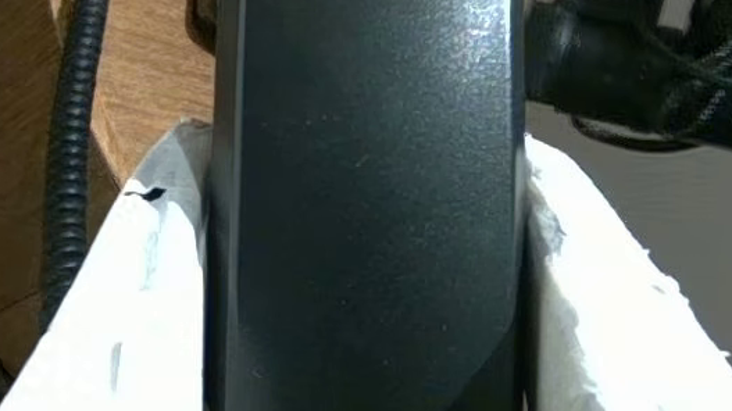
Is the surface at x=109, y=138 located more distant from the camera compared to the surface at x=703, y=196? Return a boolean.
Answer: false
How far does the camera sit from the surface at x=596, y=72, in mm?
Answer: approximately 512 mm
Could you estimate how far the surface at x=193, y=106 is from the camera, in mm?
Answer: approximately 452 mm
